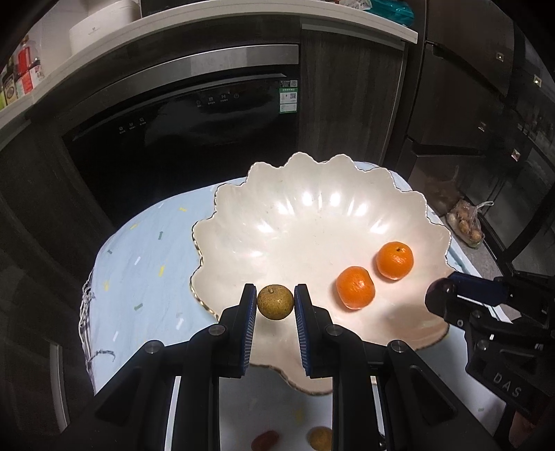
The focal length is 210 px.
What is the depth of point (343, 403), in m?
0.045
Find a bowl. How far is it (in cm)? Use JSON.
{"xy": [312, 194], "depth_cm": 29.2}
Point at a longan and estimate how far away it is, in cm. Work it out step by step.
Location: (276, 301)
Opposite edges: (275, 284), (275, 320)
Size in the image = 320 − 284 = 36 px
Real size ≈ 2.1 cm
Distance = focal length × real size / size in the image = 210 × 2.1 / 36 = 12.2 cm
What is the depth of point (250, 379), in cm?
17.4
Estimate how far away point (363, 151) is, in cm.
60.7
